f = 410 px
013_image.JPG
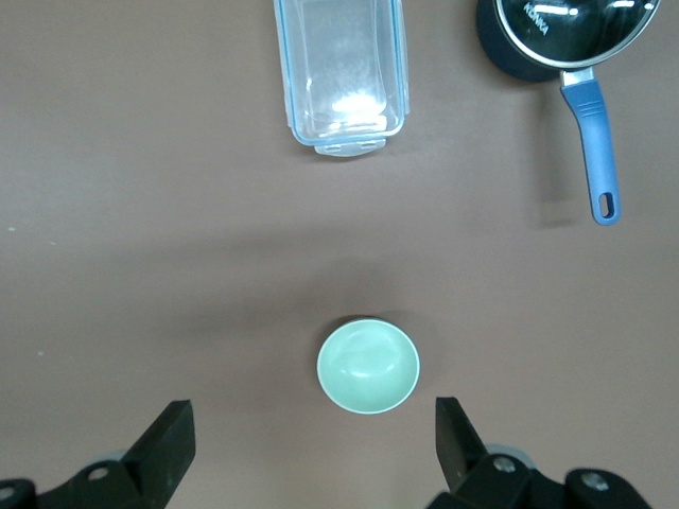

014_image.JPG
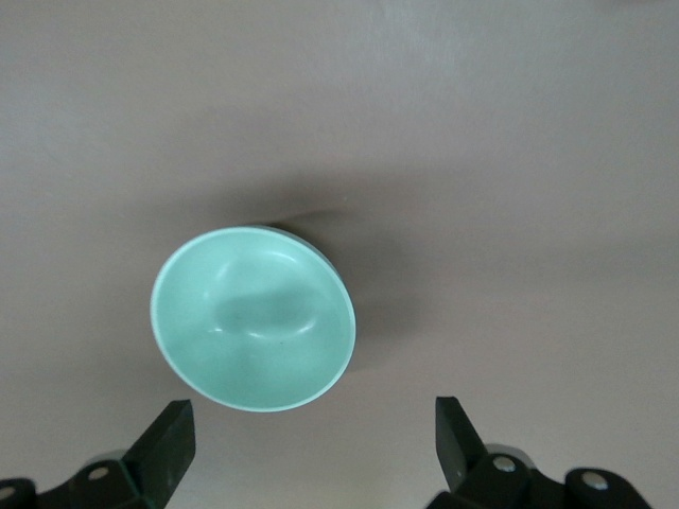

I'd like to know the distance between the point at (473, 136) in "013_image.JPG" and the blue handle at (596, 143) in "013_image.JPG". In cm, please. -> 14.2 centimetres
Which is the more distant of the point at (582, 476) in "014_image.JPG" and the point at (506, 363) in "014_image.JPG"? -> the point at (506, 363) in "014_image.JPG"
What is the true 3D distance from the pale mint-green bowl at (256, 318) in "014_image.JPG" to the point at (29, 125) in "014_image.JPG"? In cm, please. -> 21.2 centimetres
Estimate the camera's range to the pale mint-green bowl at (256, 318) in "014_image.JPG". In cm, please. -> 32.2 centimetres
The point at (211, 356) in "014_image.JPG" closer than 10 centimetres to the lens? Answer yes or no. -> no
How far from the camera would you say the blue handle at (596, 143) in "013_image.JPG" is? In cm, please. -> 44.5 centimetres
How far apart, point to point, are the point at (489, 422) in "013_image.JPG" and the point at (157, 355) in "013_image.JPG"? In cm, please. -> 50.2 centimetres
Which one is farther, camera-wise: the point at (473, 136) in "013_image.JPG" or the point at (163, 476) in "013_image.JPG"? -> the point at (473, 136) in "013_image.JPG"
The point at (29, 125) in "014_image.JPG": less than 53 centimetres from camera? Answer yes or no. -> yes
